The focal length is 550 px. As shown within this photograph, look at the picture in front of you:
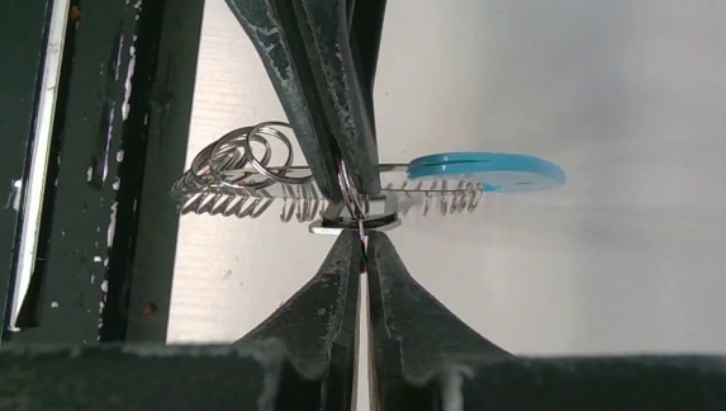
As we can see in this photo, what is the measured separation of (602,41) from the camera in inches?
12.82

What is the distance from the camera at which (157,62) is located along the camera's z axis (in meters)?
0.35

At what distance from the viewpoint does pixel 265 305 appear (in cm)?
33.5

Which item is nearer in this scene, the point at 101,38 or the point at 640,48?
the point at 640,48

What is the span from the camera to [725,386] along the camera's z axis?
0.109ft

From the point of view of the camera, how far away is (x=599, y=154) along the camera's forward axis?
32.4cm

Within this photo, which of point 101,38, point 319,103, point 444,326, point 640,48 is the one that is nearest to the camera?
point 444,326

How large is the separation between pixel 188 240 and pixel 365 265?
246 millimetres

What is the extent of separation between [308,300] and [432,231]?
0.780 ft

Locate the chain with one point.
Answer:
(246, 173)

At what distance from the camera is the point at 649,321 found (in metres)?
0.32

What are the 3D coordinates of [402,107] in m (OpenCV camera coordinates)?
(0.024, -0.060, 0.332)

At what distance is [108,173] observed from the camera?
1.122 ft

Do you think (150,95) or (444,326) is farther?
(150,95)

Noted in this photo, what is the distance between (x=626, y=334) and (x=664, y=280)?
0.04 metres

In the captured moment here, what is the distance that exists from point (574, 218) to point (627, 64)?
3.94 inches

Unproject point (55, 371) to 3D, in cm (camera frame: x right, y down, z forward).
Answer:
(-1.9, 1.0, 3.4)

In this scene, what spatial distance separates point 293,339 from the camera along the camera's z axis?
0.08m
